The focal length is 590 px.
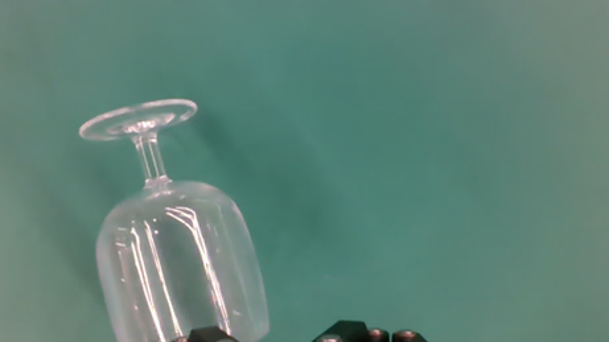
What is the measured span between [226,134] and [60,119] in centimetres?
10.6

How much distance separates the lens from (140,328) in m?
0.357

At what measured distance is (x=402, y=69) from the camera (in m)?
0.386

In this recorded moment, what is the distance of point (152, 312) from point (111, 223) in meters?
0.059

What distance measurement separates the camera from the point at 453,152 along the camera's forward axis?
38.9 cm

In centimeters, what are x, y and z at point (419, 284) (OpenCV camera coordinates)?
(7.5, 7.4, 39.1)

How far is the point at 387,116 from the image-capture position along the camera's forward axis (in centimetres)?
38.6

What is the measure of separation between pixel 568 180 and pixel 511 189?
37 mm

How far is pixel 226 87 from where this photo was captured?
0.380 meters

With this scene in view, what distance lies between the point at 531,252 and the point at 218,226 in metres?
0.204

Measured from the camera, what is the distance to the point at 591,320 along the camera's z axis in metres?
0.398

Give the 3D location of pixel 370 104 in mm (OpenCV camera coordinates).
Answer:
(42, -42, 385)

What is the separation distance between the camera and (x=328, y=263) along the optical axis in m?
0.388

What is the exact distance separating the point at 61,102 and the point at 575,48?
0.330m

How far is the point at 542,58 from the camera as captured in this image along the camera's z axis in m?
0.390

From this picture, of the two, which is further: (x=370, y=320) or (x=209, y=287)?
(x=370, y=320)

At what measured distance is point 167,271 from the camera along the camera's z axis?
36.2 cm

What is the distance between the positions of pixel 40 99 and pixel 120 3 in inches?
3.13

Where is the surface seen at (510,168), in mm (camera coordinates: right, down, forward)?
(133, -2, 392)
